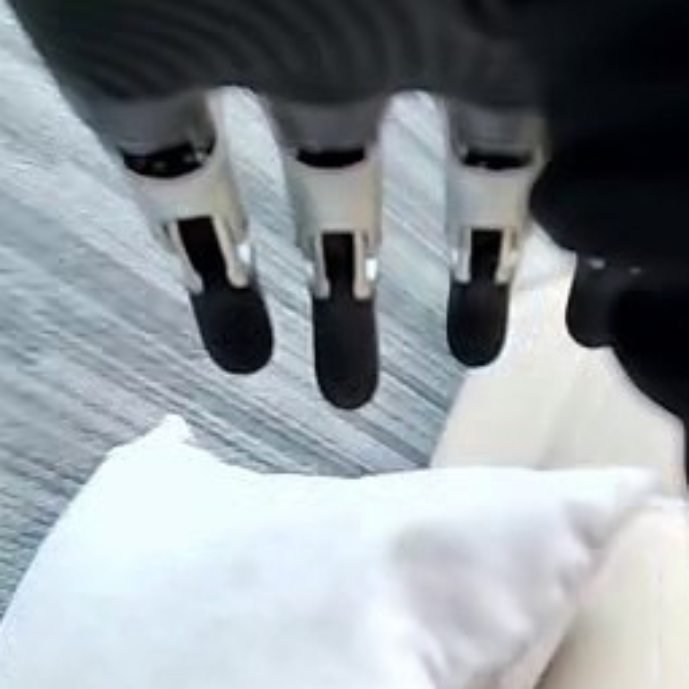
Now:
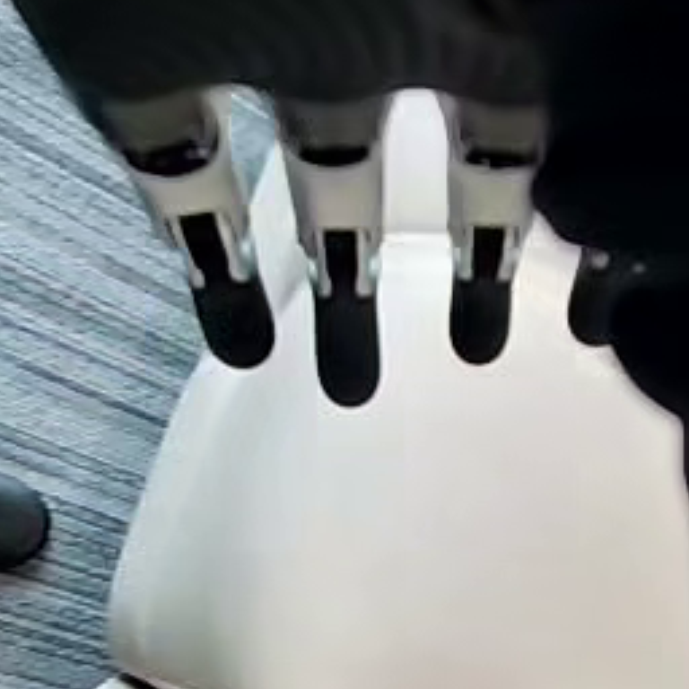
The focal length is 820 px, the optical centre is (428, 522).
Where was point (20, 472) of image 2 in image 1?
hidden
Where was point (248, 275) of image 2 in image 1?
on the gripper
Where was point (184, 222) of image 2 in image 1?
on the gripper
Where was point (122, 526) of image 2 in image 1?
hidden
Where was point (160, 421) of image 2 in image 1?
hidden
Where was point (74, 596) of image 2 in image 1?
out of view
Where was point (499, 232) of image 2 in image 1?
on the gripper
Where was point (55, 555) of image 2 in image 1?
hidden
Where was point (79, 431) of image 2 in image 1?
hidden
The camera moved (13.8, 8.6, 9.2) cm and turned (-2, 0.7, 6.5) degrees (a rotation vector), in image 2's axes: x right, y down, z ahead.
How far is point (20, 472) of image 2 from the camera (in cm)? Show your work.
Match in image 1: hidden, so can't triangulate
Depth by eye: about 58.3 cm
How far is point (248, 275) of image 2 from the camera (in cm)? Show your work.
Match in image 1: it moves with the camera, so can't triangulate
Depth by eye: about 15.5 cm
